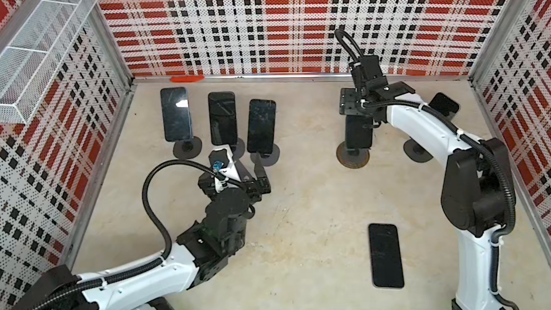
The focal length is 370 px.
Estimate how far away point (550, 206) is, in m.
0.94
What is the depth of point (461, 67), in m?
1.24
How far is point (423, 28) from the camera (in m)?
1.15
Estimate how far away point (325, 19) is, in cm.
111.7
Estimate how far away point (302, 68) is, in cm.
128.6
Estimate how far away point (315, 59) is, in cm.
125.7
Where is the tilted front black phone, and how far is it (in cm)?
(386, 265), 84.3 cm
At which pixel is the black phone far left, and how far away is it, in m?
(171, 97), 0.994 m
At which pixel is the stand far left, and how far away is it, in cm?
(188, 149), 104.1 cm
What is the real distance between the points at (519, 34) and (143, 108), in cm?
114.4
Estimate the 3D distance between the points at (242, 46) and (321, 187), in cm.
52.7
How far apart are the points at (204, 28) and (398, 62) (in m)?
0.65
